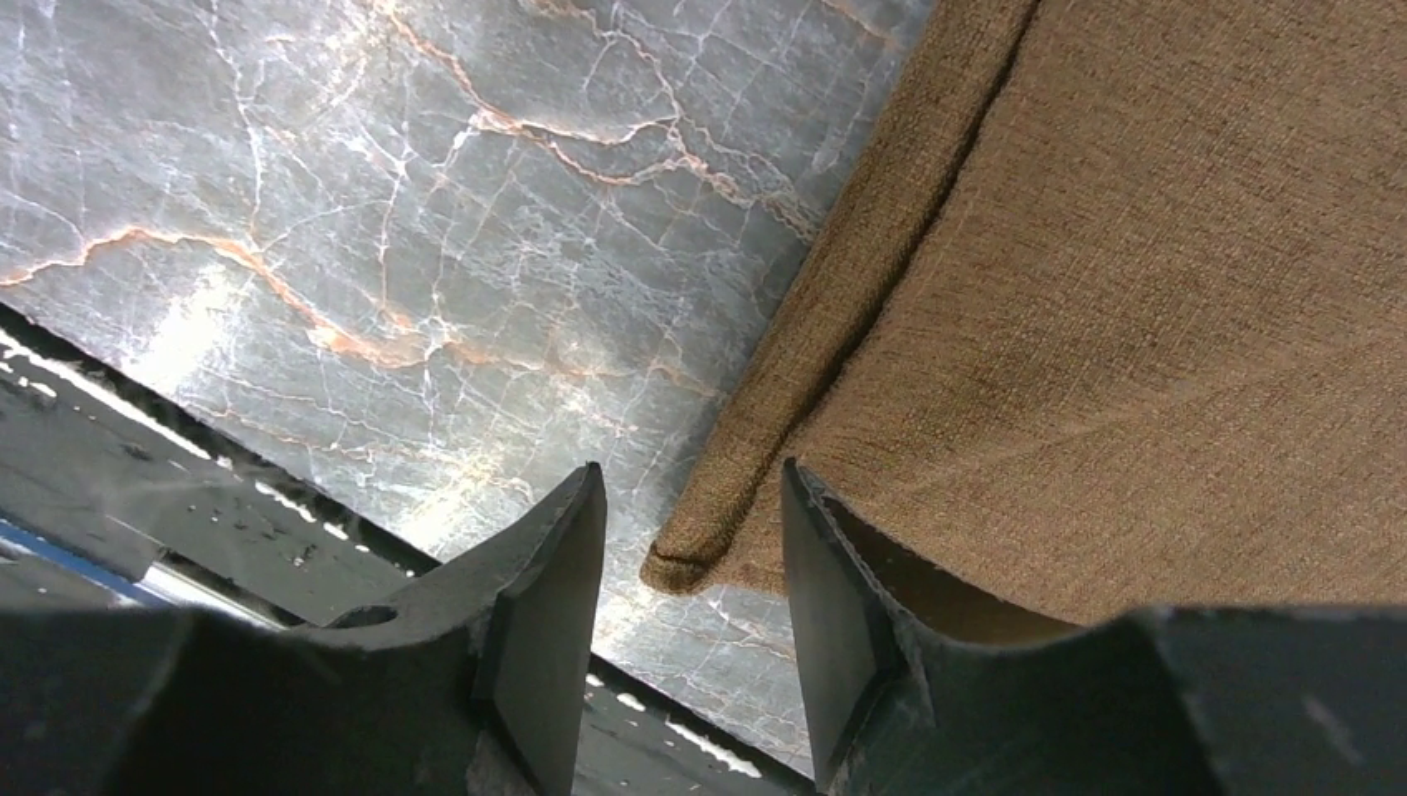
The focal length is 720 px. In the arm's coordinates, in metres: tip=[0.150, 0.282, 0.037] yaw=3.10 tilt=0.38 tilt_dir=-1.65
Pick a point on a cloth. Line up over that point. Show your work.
Cloth: pixel (1077, 368)
Going straight down, the gripper lands at: (691, 404)
Offset right in the picture ≈ 0.090 m
Offset up in the picture ≈ 0.013 m
Picture right, in the arm's axes = (cos(yaw), sin(yaw)) = (cos(3.10), sin(3.10)) = (-0.999, 0.042)
Picture up, in the arm's axes = (-sin(yaw), cos(yaw)) = (-0.042, -0.999)
Move = offset right · picture right + offset up · picture up = 0.090 · (-0.999, 0.042) + 0.013 · (-0.042, -0.999) = (-0.090, -0.009) m
Target = tip + move = (0.150, 0.282) + (-0.090, -0.009) = (0.060, 0.273) m
Distance to move = √((-0.090)² + (-0.009)²) = 0.090 m
Lined up to begin with (within 0.02 m)? 0.090 ≥ 0.02, so no
